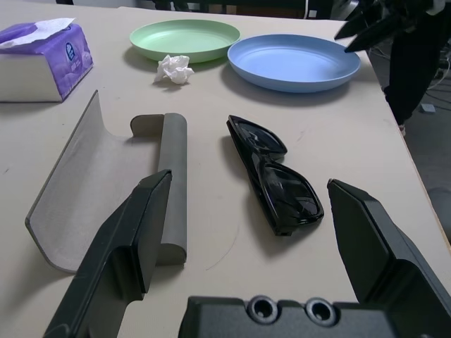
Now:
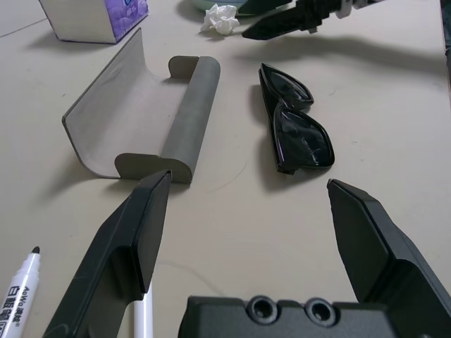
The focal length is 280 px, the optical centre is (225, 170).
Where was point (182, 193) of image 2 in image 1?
[177, 275]
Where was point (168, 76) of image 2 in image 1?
[131, 135]
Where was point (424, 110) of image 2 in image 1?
[384, 147]
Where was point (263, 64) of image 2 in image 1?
[230, 116]
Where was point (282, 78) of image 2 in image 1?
[252, 128]
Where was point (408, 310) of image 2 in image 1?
on the gripper
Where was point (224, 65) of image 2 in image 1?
[189, 118]
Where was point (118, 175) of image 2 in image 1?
hidden
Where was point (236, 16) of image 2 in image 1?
[189, 65]
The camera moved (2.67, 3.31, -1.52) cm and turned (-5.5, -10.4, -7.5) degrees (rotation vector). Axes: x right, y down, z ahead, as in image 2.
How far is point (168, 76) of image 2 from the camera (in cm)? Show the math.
In image 1: (131, 135)
Lens distortion: small
With the camera's turn undone = (131, 135) rotated by (5.5, 10.4, 7.5) degrees = (190, 101)
Parallax in y = 101 - 76 = 25 px
Pixels from centre = 101 - 170 = -69 px
Depth = (focal length * move down - pixels from centre * move ahead) / parallax = (280 * 3.31 - (-69) * (-1.52)) / 25 = (926.8 - 104.88) / 25 = 821.92 / 25 = 32.9 cm
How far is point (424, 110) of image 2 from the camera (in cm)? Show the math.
In image 1: (384, 147)
Lens distortion: small
With the camera's turn undone = (384, 147) rotated by (5.5, 10.4, 7.5) degrees = (466, 142)
Parallax in x = 466 - 424 = 42 px
Pixels from centre = 466 - 225 = 241 px
Depth = (focal length * move right - pixels from centre * move ahead) / parallax = (280 * 2.67 - 241 * (-1.52)) / 42 = (747.6 - (-366.32)) / 42 = 1113.92 / 42 = 26.5 cm
